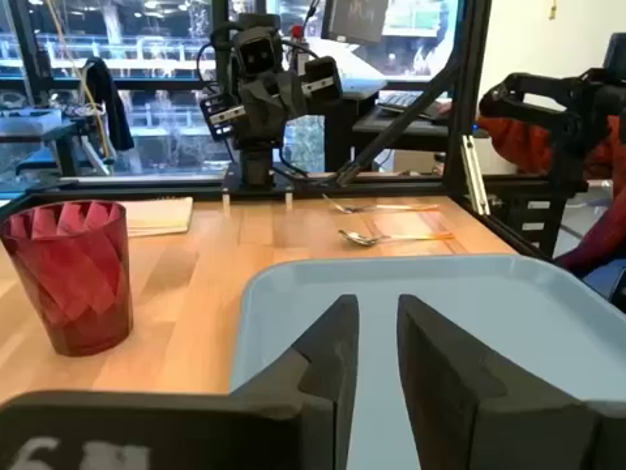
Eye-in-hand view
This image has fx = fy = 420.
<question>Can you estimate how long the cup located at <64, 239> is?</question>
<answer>around 13.4 cm</answer>
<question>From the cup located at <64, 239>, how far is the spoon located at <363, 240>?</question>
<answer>around 37.5 cm</answer>
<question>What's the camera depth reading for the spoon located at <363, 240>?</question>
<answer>around 60.2 cm</answer>
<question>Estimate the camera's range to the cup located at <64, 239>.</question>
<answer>around 31.7 cm</answer>
